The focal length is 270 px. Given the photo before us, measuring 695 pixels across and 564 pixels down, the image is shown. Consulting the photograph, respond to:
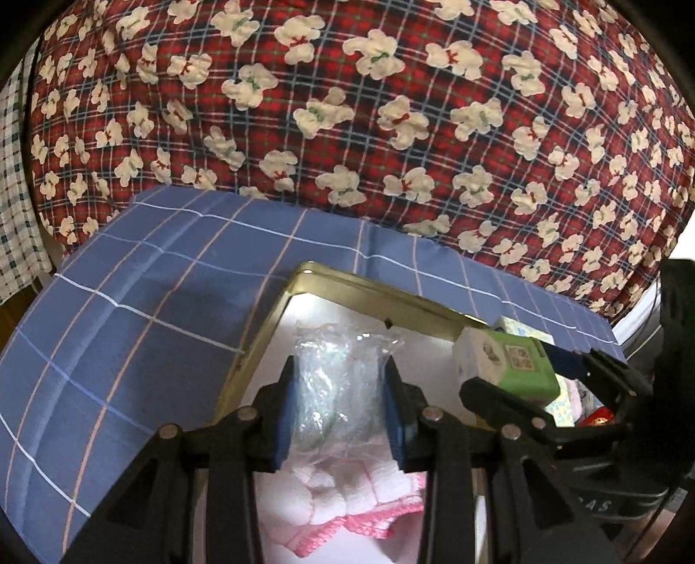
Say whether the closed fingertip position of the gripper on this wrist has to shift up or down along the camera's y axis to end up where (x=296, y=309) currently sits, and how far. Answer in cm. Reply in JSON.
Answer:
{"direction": "up", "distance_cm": 2.3}

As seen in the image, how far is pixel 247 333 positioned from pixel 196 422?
89mm

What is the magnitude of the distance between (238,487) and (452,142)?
0.390m

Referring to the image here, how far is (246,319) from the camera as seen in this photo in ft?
0.749

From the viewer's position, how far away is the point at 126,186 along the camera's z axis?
14.54 inches

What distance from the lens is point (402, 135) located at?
0.292 meters

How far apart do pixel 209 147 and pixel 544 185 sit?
537 millimetres

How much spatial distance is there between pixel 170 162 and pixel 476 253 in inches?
22.62

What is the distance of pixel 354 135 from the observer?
30.0cm

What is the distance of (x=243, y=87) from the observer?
9.80 inches

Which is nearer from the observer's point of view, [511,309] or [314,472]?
[314,472]

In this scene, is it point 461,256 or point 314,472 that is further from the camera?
point 461,256

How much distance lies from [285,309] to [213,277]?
0.090 meters

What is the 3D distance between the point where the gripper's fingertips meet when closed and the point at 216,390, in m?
0.108

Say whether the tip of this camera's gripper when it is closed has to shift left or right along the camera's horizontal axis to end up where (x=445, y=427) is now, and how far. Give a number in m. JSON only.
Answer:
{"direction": "right", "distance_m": 0.032}

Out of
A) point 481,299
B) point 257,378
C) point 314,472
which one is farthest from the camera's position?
point 481,299

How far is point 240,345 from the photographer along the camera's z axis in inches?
8.19

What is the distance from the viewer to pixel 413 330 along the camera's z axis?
254 millimetres

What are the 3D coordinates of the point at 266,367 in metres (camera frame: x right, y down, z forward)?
(-0.055, 0.053, 0.190)

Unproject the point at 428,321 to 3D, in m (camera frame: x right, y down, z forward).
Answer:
(0.085, 0.023, 0.243)

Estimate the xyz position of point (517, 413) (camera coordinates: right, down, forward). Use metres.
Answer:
(0.078, 0.051, 0.089)

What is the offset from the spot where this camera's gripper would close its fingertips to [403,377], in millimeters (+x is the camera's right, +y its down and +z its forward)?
(54, 35, 85)

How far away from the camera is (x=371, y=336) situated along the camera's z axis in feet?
0.400

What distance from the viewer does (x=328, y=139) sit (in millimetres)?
305

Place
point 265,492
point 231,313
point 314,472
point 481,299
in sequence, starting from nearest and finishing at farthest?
point 265,492 < point 314,472 < point 231,313 < point 481,299

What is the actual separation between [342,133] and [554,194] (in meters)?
0.361

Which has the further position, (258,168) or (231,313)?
(258,168)
